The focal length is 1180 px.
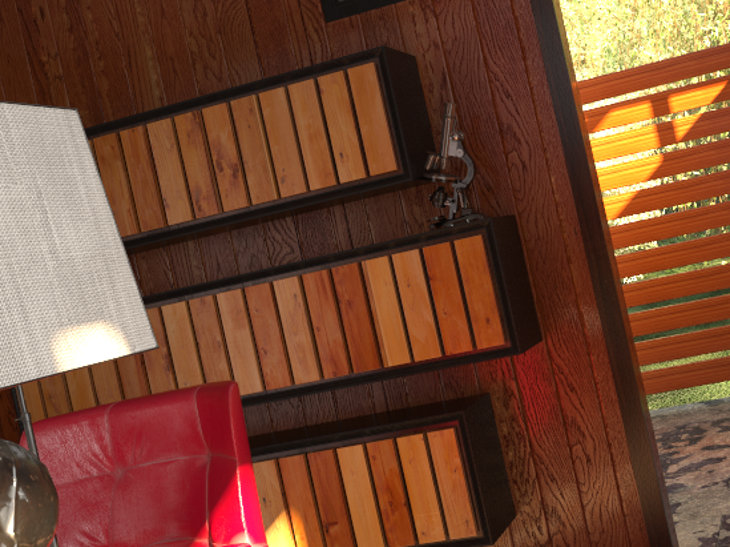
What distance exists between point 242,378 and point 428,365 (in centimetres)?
57

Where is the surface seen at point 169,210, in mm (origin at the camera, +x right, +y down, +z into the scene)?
(-582, -187, 3575)

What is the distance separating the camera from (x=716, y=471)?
4871mm

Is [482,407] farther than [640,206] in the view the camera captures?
No

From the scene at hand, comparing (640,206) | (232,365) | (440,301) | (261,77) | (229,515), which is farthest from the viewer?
(640,206)

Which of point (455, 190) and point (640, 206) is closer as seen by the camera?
point (455, 190)

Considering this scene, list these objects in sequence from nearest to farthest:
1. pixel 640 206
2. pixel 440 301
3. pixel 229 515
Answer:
pixel 229 515 → pixel 440 301 → pixel 640 206

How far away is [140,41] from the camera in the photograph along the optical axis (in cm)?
393

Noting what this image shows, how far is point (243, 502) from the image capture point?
2.49 meters

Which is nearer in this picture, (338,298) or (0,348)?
(0,348)

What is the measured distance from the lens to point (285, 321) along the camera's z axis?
3.47 metres

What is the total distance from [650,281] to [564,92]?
3354 millimetres

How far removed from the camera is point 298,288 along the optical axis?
11.3ft

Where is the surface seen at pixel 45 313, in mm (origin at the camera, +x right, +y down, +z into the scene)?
(-305, 38, 1158)

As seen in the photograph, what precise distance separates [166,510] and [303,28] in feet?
5.40

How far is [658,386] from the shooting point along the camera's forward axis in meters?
6.62

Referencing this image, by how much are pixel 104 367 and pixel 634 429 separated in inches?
63.9

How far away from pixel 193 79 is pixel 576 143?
1276 mm

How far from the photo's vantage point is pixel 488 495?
11.1 feet

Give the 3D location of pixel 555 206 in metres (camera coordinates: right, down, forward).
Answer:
(0.57, -0.20, 3.49)

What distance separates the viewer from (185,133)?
3.54 meters

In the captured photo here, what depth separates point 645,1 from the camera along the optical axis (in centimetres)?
1142

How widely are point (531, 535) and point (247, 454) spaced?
132 cm
